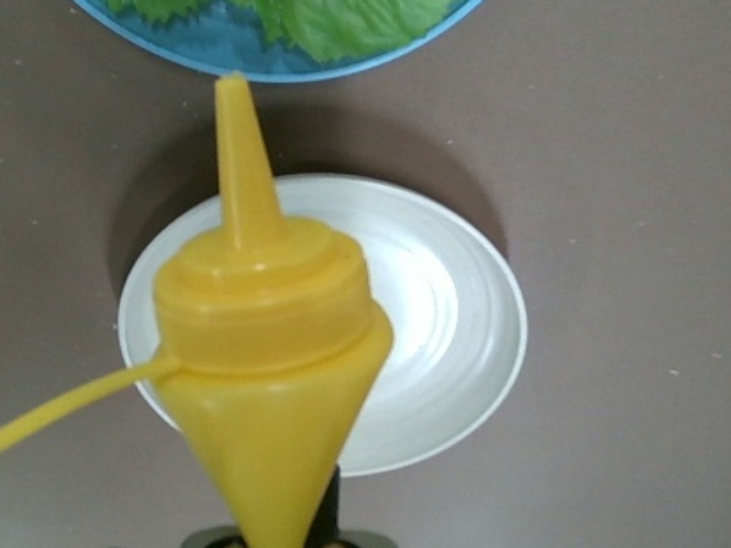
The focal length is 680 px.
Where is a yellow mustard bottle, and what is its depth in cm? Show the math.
Pixel: (272, 326)
Edge pixels: (160, 346), (360, 405)
Apparent span = sqrt((360 - 160)^2 + (405 - 346)^2) = 209 px
Actual span: about 3.7 cm
Depth = focal length * actual span / apparent span = 680 * 3.7 / 209 = 12.0 cm
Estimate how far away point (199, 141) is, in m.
0.30
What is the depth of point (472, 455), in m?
0.43
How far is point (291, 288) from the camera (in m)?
0.12
